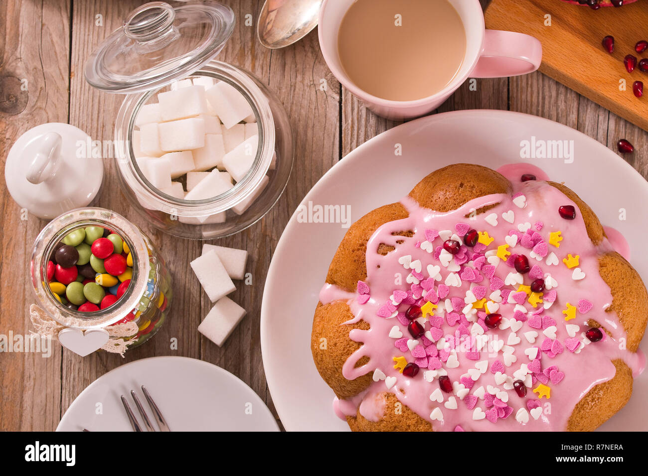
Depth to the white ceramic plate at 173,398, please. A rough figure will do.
About 461 millimeters.
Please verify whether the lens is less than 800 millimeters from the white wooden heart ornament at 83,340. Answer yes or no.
Yes.
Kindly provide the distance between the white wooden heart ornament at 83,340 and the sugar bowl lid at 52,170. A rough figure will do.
About 110 millimeters.
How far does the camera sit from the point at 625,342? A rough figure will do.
About 412 millimeters.
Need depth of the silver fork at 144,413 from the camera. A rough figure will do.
About 459 millimeters.
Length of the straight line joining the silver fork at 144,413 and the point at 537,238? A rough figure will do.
About 256 millimeters.
